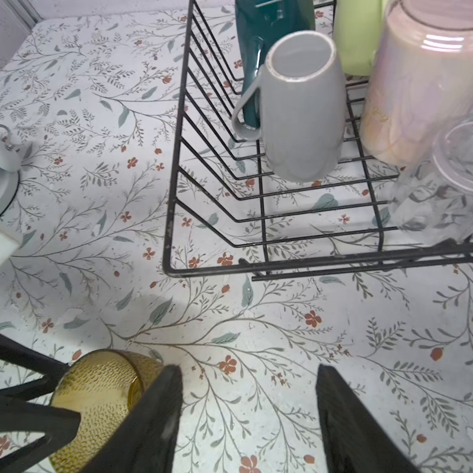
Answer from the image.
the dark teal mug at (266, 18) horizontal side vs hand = right
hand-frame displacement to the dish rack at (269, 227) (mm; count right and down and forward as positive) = 25, 42, 201
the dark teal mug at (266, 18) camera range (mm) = 229
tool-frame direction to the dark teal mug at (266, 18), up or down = up
